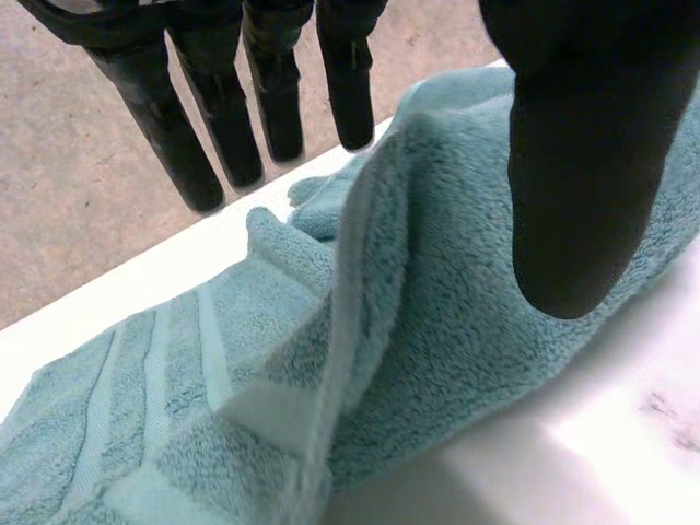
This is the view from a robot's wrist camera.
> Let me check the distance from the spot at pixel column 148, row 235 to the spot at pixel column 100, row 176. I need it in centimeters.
About 10.8 centimeters.
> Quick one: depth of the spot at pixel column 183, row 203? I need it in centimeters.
About 68.4 centimeters.
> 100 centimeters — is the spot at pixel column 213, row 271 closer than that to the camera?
Yes.
